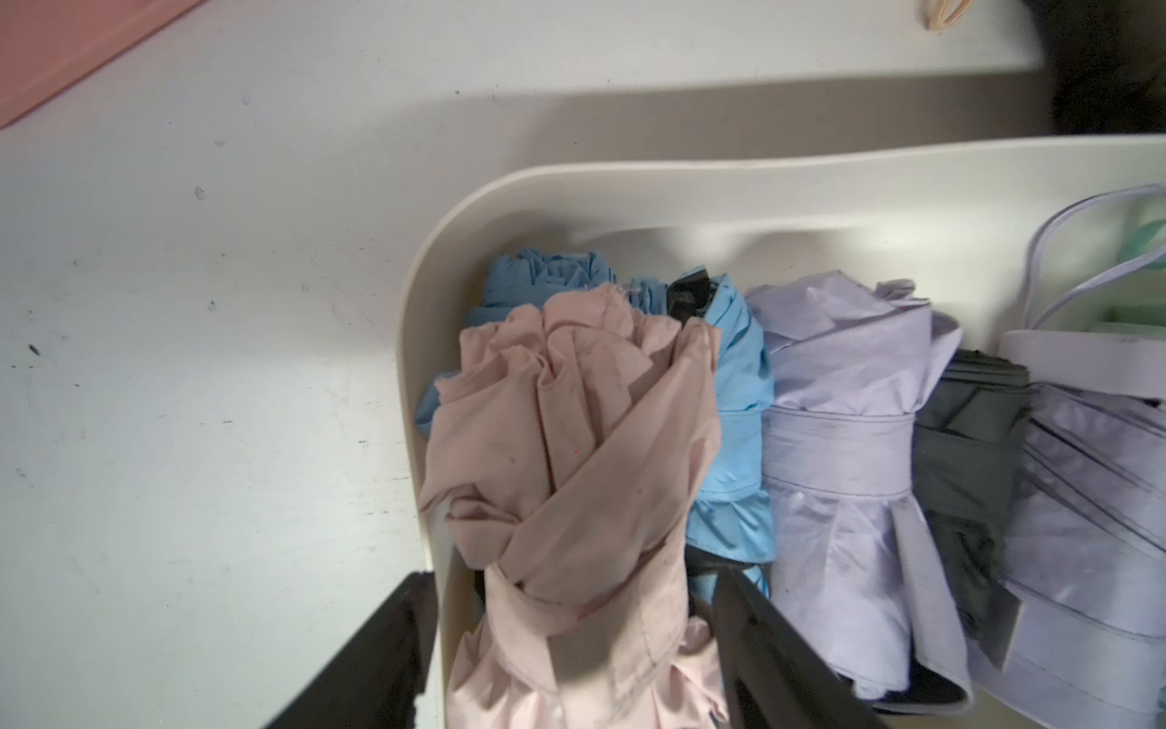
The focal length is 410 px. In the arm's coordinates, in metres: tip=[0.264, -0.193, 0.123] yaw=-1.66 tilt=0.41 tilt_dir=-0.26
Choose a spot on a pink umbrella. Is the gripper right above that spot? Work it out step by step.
Pink umbrella: at (568, 454)
Spot straight below the gripper: (576, 582)
Offset right in the picture ≈ -0.001 m
Offset up in the picture ≈ 0.028 m
Picture right, in the arm's axes = (cos(yaw), sin(yaw)) = (cos(-1.66), sin(-1.66)) = (-0.089, -0.996)
Picture up, in the arm's axes = (-sin(yaw), cos(yaw)) = (0.996, -0.089)
Move = offset right · picture right + offset up · picture up = -0.001 · (-0.089, -0.996) + 0.028 · (0.996, -0.089) = (0.028, -0.001) m
New position = tip + move = (0.264, -0.193) + (0.028, -0.001) = (0.292, -0.194) m
Distance to move = √(0.028² + (-0.001)²) = 0.028 m
Lined up (within 0.02 m)? 0.028 ≥ 0.02, so no
